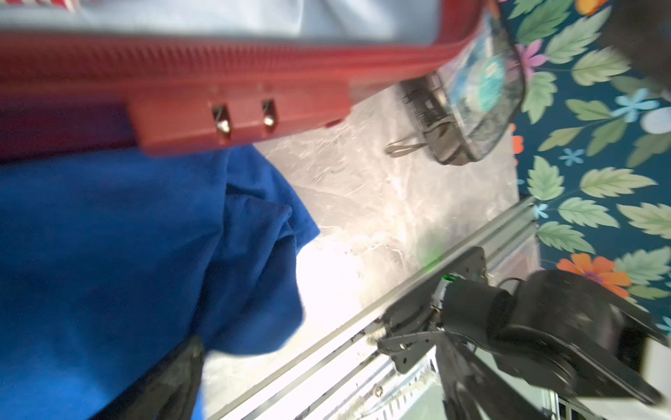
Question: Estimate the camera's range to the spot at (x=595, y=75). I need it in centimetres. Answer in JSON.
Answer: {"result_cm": 35.4}

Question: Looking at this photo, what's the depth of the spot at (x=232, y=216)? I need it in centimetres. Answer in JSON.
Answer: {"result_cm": 16.5}

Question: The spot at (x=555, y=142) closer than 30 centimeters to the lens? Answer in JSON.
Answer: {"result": false}

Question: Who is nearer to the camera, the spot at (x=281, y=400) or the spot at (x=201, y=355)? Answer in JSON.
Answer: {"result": "spot at (x=201, y=355)"}

